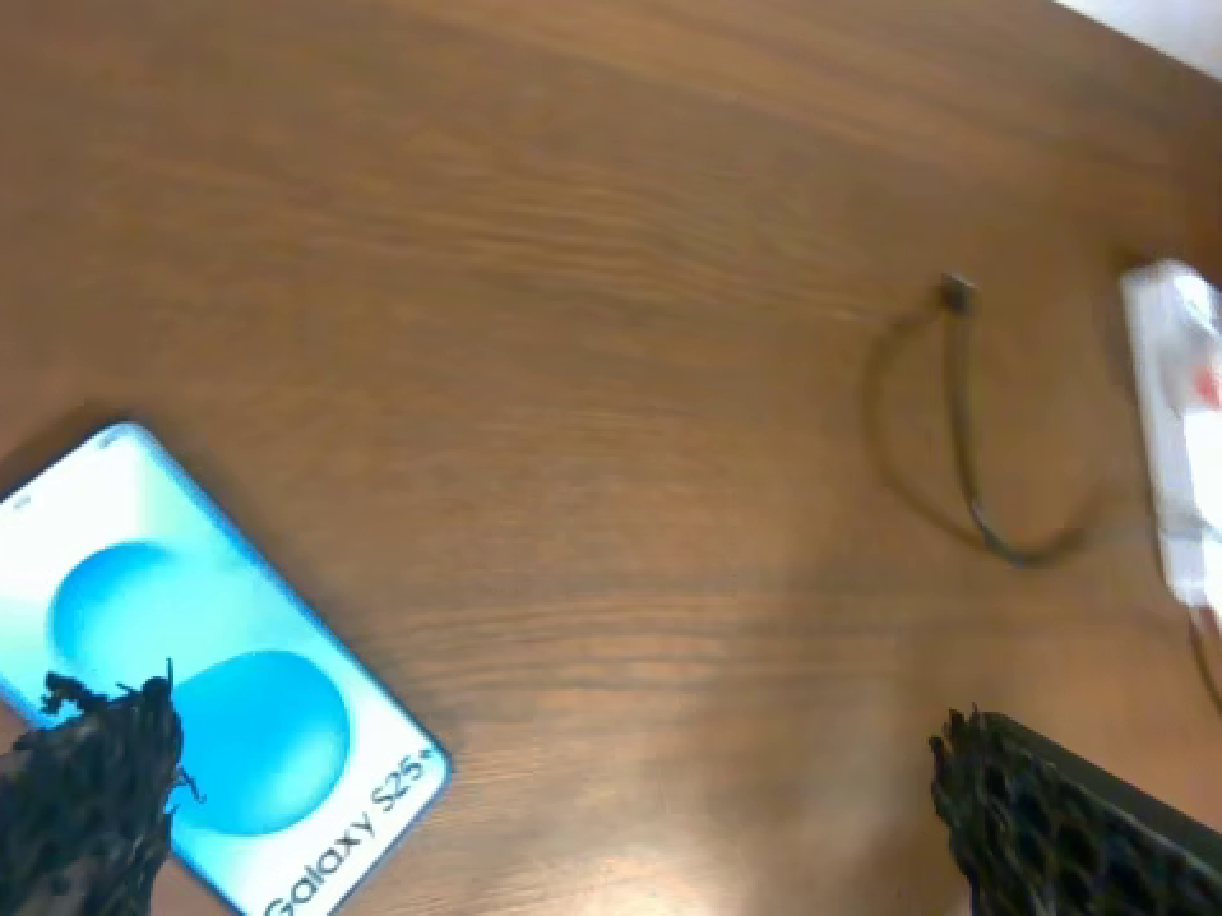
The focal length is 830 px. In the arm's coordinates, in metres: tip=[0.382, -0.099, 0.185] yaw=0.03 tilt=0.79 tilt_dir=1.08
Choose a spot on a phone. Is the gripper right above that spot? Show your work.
Phone: pixel (100, 583)
Spot straight below the gripper: (300, 673)
Gap right in the picture: about -0.058 m
Gap up in the picture: about 0.026 m
Picture right, in the arm's axes = (cos(yaw), sin(yaw)) = (cos(0.03), sin(0.03)) = (1.000, 0.030)
Picture up, in the arm's axes = (-sin(yaw), cos(yaw)) = (-0.030, 1.000)
Move = gap right * picture right + gap up * picture up = -0.058 * (1.000, 0.030) + 0.026 * (-0.030, 1.000) = (-0.059, 0.024) m
New position = tip + move = (0.382, -0.099) + (-0.059, 0.024) = (0.323, -0.075) m
Distance to move = sqrt((-0.059)^2 + 0.024^2) = 0.064 m
Lined up (within 0.02 m)? 0.064 >= 0.02, so no
